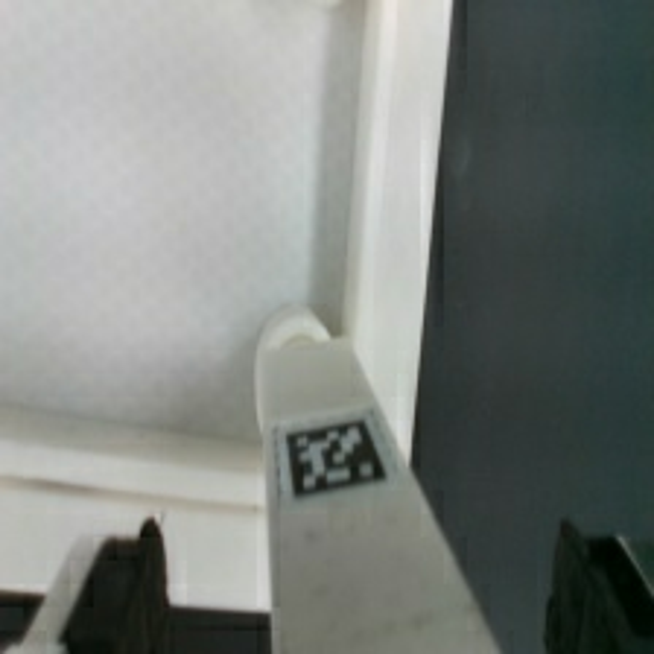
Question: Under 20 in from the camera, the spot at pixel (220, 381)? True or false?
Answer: True.

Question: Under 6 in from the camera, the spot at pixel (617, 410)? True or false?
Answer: False.

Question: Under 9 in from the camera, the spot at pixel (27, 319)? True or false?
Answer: True.

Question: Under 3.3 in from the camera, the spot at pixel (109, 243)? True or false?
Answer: False.

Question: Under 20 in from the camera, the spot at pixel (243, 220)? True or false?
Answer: True.

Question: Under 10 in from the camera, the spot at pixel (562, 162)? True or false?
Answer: True.

